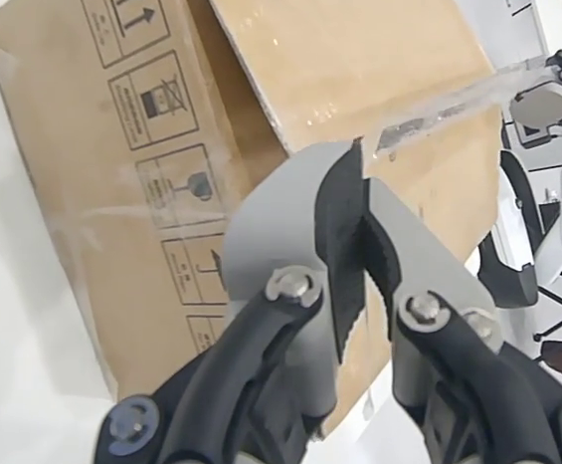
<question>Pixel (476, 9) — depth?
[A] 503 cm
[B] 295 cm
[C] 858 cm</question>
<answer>[B] 295 cm</answer>
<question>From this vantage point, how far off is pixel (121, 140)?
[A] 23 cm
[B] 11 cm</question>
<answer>[A] 23 cm</answer>
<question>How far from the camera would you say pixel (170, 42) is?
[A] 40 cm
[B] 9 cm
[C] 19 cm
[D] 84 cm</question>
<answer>[C] 19 cm</answer>
